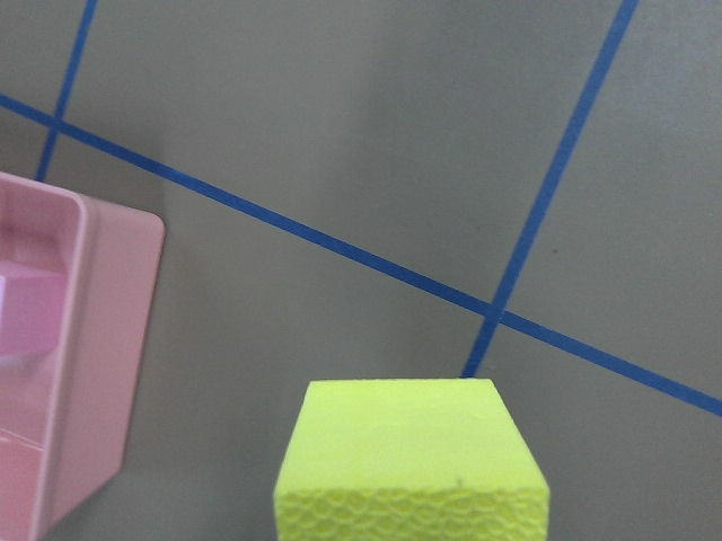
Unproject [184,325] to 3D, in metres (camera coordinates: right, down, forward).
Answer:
(-0.144, 0.046, 0.425)

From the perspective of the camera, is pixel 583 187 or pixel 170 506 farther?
pixel 170 506

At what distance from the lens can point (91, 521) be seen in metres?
0.453

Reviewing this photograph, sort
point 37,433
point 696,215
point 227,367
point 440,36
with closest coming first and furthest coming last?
point 696,215, point 440,36, point 227,367, point 37,433

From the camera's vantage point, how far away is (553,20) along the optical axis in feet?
1.166

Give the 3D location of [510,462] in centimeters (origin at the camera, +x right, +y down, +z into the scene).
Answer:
(3.3, 4.3, 11.5)

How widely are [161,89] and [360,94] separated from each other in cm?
16.5

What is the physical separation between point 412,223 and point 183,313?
0.200 m

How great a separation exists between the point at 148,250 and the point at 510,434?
35.2 centimetres

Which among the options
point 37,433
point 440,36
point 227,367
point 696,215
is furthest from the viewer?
point 37,433

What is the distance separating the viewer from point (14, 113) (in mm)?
454

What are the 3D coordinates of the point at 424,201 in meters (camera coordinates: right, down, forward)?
(0.046, -0.049, 0.379)

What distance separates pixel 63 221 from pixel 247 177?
0.172 metres

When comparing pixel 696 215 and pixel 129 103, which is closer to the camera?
pixel 696 215

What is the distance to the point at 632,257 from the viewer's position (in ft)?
1.150

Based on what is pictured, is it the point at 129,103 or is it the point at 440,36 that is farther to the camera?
the point at 129,103

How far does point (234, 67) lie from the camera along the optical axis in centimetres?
40.7

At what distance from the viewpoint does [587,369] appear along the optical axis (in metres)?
0.359

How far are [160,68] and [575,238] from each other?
1.137ft

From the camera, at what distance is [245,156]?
408 millimetres

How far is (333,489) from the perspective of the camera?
107mm

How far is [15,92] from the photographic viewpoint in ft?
1.484

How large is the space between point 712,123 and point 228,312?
368 mm
